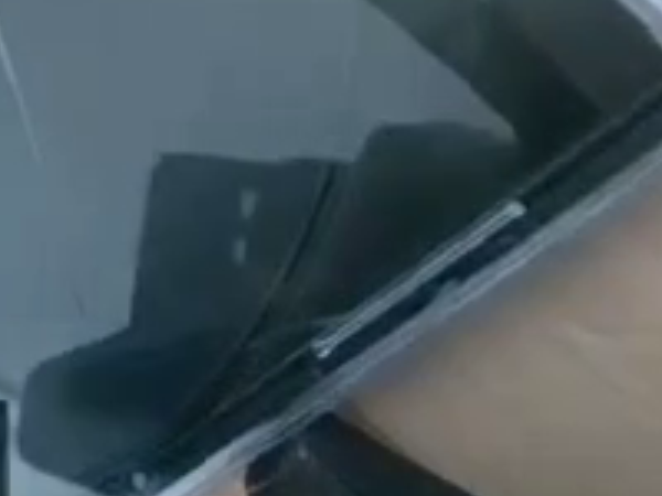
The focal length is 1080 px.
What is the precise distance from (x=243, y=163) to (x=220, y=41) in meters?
0.01

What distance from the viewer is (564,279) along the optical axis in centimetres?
9.4

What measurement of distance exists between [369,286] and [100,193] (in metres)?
0.03

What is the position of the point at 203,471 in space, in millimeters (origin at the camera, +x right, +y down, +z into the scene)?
(-12, 22, 104)

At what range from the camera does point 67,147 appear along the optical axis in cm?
10.7

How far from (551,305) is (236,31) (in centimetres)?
3.7

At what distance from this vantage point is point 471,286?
0.10 m

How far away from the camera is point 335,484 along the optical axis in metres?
0.09

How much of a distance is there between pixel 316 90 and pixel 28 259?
34 mm

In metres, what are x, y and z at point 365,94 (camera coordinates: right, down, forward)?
(0.002, -0.013, 0.098)

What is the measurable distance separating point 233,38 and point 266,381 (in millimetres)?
32

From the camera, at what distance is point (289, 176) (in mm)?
100

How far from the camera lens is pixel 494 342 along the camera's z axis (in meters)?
0.10

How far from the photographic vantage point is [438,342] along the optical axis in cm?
9.8

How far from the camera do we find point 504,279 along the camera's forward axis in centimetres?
9.6

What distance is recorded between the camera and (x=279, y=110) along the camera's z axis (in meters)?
0.10

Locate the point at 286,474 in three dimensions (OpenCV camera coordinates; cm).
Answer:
(-0.4, 2.1, 10.2)
